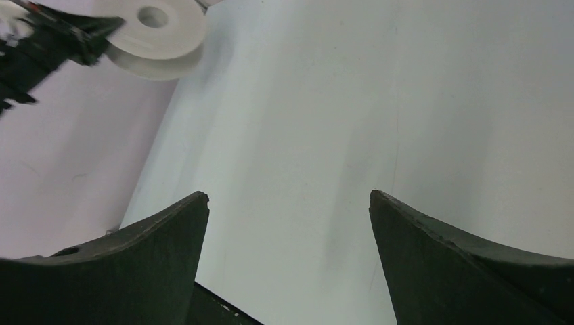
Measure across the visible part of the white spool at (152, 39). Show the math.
True size ≈ 16.5 cm
Endpoints: (109, 39), (203, 39)
Size in the image = 203 - 109 = 94 px
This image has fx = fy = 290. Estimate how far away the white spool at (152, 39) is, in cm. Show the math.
Distance from the camera = focal length × true size / size in the image = 290 × 16.5 / 94 = 50.9 cm
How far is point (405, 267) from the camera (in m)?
0.104
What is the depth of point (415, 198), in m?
0.343
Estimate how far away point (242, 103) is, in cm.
61.4
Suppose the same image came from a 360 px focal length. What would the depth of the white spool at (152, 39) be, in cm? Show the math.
Distance from the camera = focal length × true size / size in the image = 360 × 16.5 / 94 = 63.2 cm
